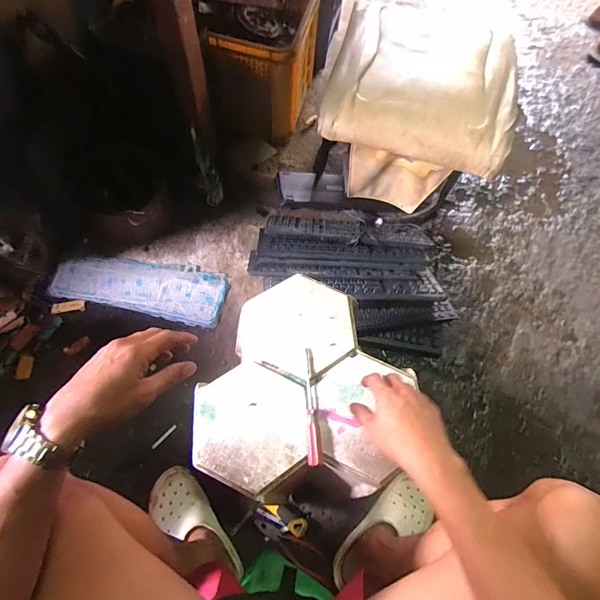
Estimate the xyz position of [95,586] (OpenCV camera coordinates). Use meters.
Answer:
(-0.224, 0.314, 0.393)

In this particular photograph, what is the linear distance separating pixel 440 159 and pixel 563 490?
2.061ft

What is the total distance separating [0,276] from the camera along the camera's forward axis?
0.87m

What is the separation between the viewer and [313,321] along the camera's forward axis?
0.67m

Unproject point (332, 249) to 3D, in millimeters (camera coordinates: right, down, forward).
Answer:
(83, -131, 918)

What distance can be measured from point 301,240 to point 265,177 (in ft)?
0.80

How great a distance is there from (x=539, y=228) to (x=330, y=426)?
3.026ft

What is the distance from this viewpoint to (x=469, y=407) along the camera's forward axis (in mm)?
844

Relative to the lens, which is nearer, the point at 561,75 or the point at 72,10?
the point at 72,10

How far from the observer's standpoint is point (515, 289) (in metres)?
0.98

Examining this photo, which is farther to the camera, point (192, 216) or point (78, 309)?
point (192, 216)

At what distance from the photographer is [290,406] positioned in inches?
23.50

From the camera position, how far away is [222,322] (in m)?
0.90

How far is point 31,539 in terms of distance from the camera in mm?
319

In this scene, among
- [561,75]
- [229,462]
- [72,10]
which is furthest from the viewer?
[561,75]

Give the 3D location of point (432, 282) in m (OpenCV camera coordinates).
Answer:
(0.332, -0.043, 0.897)

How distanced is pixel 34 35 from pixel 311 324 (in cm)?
80.3

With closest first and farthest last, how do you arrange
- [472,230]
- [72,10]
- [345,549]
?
[345,549] < [72,10] < [472,230]

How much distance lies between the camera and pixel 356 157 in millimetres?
890

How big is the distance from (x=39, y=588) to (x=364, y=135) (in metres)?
0.85

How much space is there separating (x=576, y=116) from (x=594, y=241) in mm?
529

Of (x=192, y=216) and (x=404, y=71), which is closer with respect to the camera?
(x=404, y=71)

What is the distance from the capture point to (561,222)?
1076 millimetres
